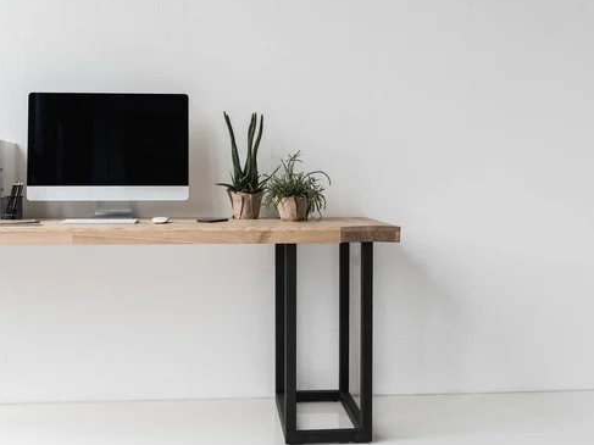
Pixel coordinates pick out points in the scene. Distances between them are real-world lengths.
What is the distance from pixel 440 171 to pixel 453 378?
0.89 m

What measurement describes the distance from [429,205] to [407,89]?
0.49 m

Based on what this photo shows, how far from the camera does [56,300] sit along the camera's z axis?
2774mm

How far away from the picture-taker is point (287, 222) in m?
2.48

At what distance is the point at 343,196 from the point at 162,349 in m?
0.97

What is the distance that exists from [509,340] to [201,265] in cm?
135

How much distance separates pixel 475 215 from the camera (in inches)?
114

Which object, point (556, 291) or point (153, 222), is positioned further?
point (556, 291)

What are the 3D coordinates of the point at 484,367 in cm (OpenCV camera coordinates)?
(81, 62, 293)

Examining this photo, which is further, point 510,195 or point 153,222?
point 510,195

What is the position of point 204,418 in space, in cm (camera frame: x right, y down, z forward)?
(-35, 75, 261)

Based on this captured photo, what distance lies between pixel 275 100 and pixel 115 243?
3.17ft

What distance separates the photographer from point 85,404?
277cm

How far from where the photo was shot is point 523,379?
9.66 ft

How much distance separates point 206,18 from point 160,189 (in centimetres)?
73

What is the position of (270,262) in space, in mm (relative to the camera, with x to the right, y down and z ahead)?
(-111, 167, 2833)

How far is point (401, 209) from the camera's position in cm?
286

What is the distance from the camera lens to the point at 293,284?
229cm

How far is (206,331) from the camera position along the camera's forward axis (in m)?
2.82

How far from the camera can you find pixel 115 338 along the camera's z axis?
9.16ft

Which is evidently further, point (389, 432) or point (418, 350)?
point (418, 350)
